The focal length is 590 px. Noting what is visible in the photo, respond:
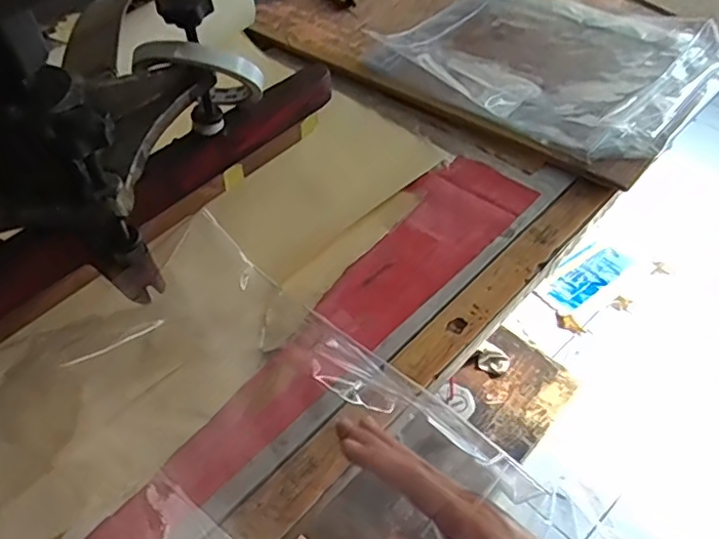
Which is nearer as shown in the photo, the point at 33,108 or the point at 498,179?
the point at 33,108

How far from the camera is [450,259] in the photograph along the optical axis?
504mm

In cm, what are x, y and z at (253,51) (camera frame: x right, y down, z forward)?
(-12.3, -25.1, 70.4)

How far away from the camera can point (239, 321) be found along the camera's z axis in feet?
1.454

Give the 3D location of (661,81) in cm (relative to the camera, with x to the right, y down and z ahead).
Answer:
(29.2, -18.1, 60.5)

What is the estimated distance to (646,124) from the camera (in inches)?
22.91

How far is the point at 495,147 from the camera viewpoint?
1.925ft

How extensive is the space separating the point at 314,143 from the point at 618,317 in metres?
1.176

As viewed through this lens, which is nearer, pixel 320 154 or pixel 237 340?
pixel 237 340

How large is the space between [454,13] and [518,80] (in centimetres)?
15.7

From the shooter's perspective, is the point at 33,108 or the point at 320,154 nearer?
the point at 33,108

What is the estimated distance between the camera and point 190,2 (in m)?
0.393

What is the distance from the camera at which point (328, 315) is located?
0.463 meters

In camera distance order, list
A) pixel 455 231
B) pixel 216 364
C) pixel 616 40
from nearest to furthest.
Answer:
pixel 216 364 → pixel 455 231 → pixel 616 40

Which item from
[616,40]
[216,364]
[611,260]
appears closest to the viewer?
[216,364]

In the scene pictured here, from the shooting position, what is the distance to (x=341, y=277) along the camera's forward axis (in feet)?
1.574

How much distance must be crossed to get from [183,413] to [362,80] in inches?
16.37

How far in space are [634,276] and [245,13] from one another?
4.070 feet

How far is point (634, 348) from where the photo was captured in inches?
62.09

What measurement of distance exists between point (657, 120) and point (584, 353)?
0.986 metres

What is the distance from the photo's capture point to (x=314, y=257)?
1.597ft

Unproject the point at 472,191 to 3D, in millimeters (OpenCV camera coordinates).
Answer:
(102, -70, 550)

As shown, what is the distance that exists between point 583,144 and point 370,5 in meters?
0.369
